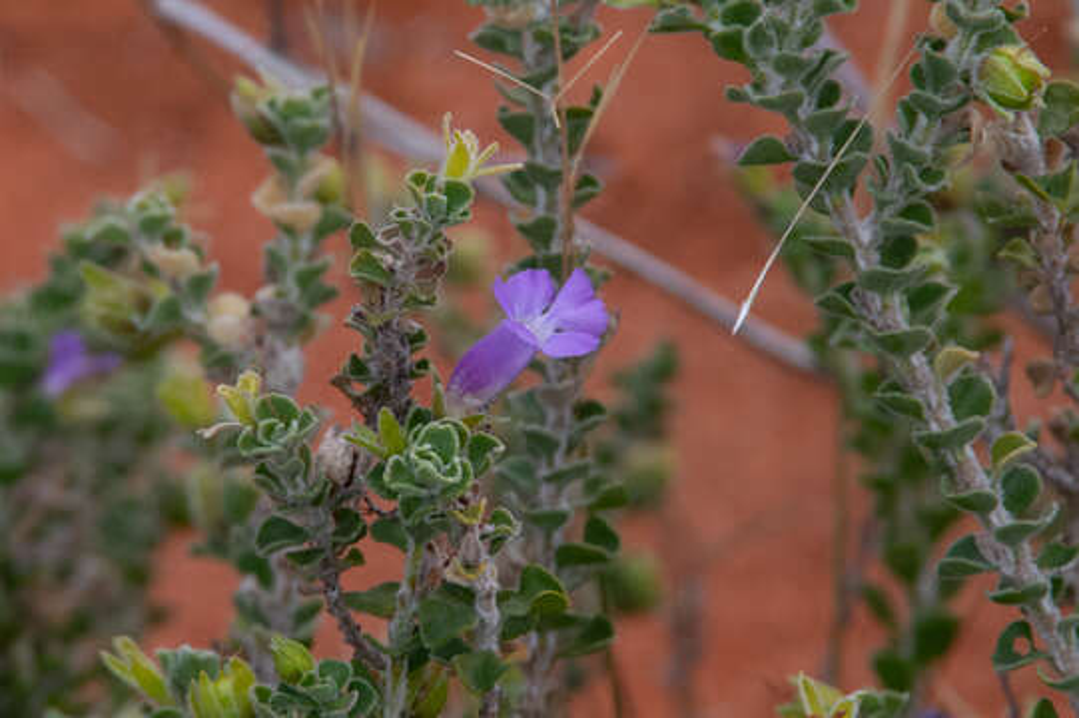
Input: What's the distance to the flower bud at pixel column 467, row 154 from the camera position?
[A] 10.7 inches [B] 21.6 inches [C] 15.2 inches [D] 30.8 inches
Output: [A]
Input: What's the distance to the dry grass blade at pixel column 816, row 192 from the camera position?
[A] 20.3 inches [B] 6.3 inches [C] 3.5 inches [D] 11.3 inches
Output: [D]
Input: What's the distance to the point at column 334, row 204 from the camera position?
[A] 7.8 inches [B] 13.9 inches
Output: [B]
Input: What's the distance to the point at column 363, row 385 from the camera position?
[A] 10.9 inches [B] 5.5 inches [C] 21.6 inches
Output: [A]
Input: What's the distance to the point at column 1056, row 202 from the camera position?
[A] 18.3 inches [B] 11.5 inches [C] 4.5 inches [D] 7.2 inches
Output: [B]
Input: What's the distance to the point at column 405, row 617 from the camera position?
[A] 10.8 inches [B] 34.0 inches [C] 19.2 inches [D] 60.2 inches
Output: [A]
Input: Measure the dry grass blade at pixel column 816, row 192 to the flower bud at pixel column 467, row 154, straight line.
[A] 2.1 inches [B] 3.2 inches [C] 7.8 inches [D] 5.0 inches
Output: [A]
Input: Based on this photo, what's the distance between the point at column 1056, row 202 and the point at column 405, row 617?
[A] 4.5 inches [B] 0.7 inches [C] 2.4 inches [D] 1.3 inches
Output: [A]
